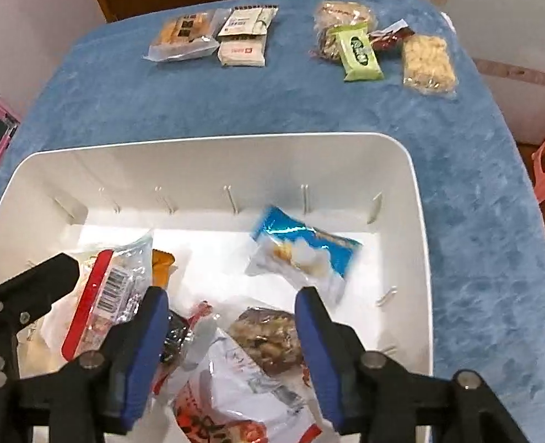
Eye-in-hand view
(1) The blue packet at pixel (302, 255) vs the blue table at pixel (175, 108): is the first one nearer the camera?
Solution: yep
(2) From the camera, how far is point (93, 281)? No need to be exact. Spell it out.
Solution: two hundred nine millimetres
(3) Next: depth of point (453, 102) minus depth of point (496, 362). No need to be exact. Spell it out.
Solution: one hundred twenty-four millimetres
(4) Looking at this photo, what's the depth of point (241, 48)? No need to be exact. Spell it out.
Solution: three hundred eighty-four millimetres
